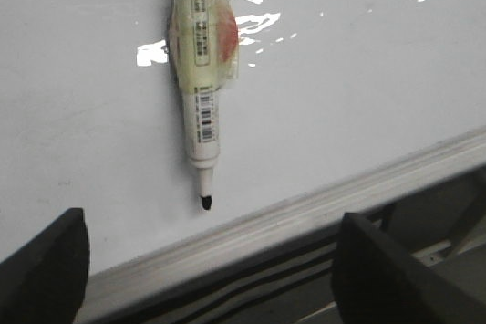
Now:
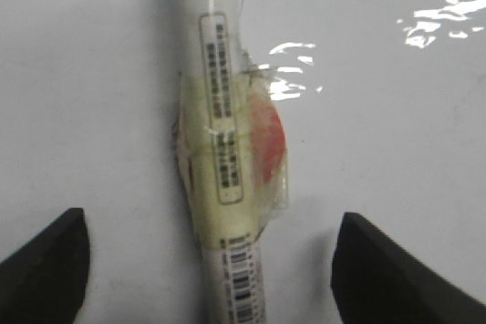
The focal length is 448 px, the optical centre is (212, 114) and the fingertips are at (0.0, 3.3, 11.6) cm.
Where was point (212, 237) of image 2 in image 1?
[190, 86]
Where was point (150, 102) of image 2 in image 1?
[153, 4]
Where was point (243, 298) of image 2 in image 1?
[206, 124]
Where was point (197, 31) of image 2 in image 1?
out of view
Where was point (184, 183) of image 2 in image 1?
[173, 57]
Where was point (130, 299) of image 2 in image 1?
[135, 132]
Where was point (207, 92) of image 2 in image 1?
out of view
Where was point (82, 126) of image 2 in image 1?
[107, 16]
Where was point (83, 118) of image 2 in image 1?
[107, 10]
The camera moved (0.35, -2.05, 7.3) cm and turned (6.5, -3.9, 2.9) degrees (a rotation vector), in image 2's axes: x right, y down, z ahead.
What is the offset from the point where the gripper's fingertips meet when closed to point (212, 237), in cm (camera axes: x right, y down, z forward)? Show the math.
Same point in image 1: (190, 86)
Lens distortion: small
Corrected for the turn = (190, 86) rotated by (-6.5, 3.9, -2.9) degrees = (220, 137)
Disparity in y = 137 - 237 = -100 px
Pixels from centre = 137 - 114 = 23 px
Depth = (focal length * move down - pixels from centre * move ahead) / disparity = (448 * (-2.05) - 23 * 7.3) / (-100) = (-918.4 - 167.9) / (-100) = -1086.3 / (-100) = 10.9 cm
Right of the camera = (x - centre x) * depth / focal length = (212 - 212) * 10.9 / 448 = 0.0 cm
Down from the camera = (y - centre y) * depth / focal length = (237 - 114) * 10.9 / 448 = 3.0 cm
From the fingertips = (right, down, depth) - fingertips = (0.0, 3.0, 10.9) - (0.0, 3.3, 11.6) = (0.0, -0.3, -0.7) cm
Would the fingertips close on that exact spot? yes
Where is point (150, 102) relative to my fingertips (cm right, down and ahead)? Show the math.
Same point in image 1: (153, 4)
Lens distortion: small
Corrected for the turn = (153, 4) rotated by (-6.5, 3.9, -2.9) degrees = (181, 59)
Disparity in y = 59 - 102 = -43 px
Pixels from centre = 59 - 114 = -55 px
Depth = (focal length * move down - pixels from centre * move ahead) / disparity = (448 * (-2.05) - (-55) * 7.3) / (-43) = (-918.4 - (-401.5)) / (-43) = -516.9 / (-43) = 12.0 cm
Right of the camera = (x - centre x) * depth / focal length = (150 - 212) * 12.0 / 448 = -1.7 cm
Down from the camera = (y - centre y) * depth / focal length = (102 - 114) * 12.0 / 448 = -0.3 cm
From the fingertips = (right, down, depth) - fingertips = (-1.7, -0.3, 12.0) - (0.0, 3.3, 11.6) = (-1.7, -3.6, 0.4) cm
Would the fingertips close on that exact spot? no
